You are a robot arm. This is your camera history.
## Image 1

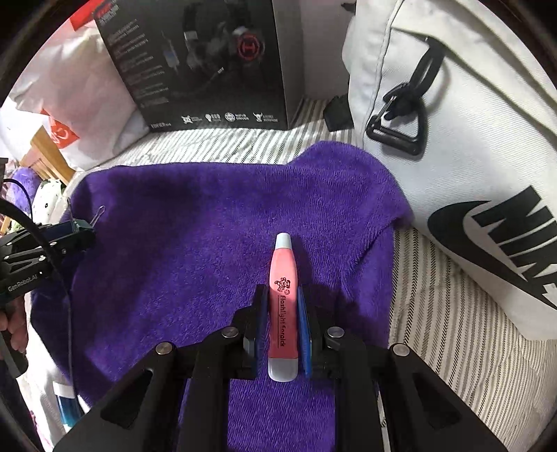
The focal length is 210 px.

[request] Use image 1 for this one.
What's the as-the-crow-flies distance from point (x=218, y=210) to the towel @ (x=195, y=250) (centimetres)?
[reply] 3.5 cm or so.
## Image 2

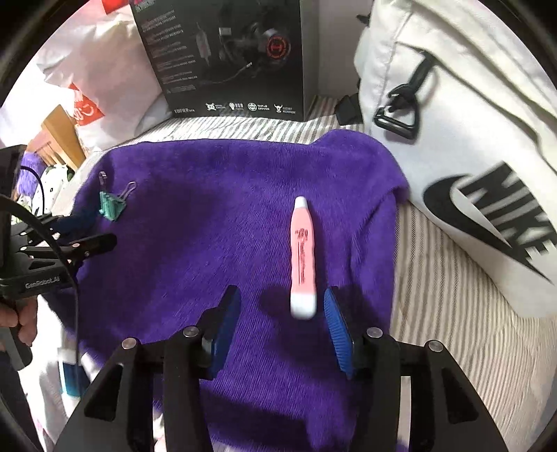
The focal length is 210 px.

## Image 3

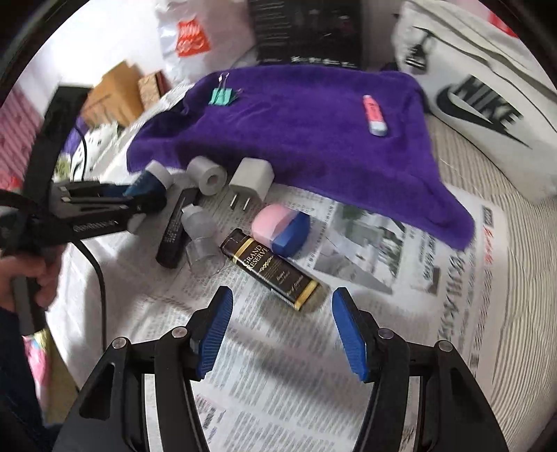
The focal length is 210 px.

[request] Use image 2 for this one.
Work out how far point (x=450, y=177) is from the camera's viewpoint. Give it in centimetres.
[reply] Looks like 10.9 cm.
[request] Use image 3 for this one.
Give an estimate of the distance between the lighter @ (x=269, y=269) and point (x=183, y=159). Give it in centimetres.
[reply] Around 15.7 cm, point to point.
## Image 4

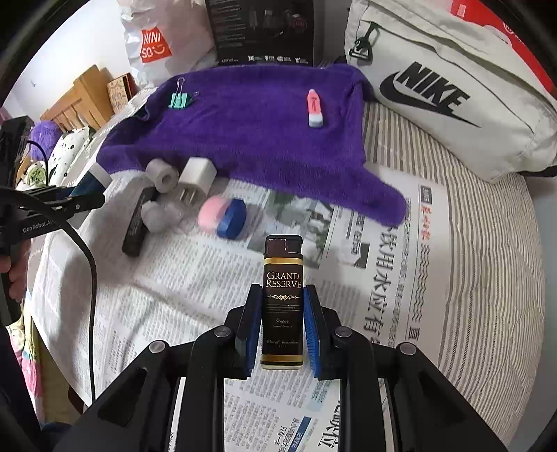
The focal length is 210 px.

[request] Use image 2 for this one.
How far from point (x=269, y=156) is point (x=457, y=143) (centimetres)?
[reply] They're about 14.1 cm apart.
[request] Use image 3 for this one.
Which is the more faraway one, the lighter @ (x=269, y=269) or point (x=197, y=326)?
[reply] The farther one is the lighter @ (x=269, y=269).
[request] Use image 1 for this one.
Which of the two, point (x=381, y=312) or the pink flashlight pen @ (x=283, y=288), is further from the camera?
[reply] I think the pink flashlight pen @ (x=283, y=288).
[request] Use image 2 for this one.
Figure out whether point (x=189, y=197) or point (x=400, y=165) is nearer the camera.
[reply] Point (x=400, y=165) is the nearer one.
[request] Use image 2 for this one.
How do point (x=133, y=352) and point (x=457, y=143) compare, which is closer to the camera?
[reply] Going with point (x=133, y=352).
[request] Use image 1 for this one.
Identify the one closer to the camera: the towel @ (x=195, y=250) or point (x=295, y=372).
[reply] Point (x=295, y=372) is the nearer one.
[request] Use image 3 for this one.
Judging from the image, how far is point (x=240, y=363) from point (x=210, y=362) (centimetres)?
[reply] About 5.8 cm, straight-line.
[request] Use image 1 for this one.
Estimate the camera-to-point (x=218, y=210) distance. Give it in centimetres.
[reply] 15.7 cm from the camera.
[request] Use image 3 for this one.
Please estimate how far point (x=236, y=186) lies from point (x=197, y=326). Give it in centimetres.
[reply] Straight line: 11.4 cm.
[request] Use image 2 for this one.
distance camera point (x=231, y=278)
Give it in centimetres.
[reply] 14.6 cm or so.
